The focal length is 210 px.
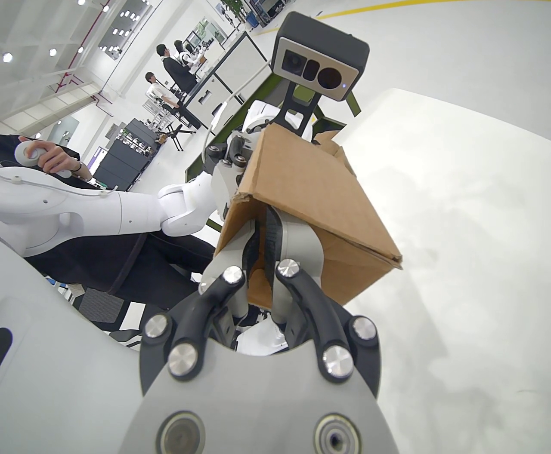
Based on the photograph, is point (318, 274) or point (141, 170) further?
point (141, 170)

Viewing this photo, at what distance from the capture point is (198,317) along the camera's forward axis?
0.067 metres

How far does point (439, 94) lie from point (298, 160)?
148.5 cm

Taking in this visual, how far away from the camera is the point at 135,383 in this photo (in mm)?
286

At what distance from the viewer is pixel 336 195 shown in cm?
13.2

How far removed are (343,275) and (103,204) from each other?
17.31 inches

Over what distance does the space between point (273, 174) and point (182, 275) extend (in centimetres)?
86.4

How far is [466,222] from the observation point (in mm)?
321

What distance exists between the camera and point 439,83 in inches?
44.00

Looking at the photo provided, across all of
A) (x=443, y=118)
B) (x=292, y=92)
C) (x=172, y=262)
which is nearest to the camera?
(x=292, y=92)

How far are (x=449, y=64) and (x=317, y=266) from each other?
5.696ft

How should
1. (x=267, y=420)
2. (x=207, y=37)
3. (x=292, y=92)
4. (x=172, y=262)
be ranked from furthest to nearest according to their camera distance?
(x=207, y=37)
(x=172, y=262)
(x=292, y=92)
(x=267, y=420)

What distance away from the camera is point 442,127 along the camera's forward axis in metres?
0.413

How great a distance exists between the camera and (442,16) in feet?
4.278

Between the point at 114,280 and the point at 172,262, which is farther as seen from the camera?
the point at 172,262

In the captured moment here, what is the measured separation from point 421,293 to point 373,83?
5.506 feet

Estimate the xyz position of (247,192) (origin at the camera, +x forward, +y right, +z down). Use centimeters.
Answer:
(9.7, -1.0, -1.0)

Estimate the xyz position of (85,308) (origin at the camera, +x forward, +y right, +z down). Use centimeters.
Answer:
(102.0, -95.6, 48.9)

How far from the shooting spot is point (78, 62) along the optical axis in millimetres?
4137

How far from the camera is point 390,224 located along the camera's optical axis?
1.345ft

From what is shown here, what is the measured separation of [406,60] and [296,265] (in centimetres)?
193.7

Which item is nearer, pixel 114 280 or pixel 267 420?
pixel 267 420

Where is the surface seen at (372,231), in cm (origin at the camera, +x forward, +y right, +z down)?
(12.2, 6.2, 1.0)
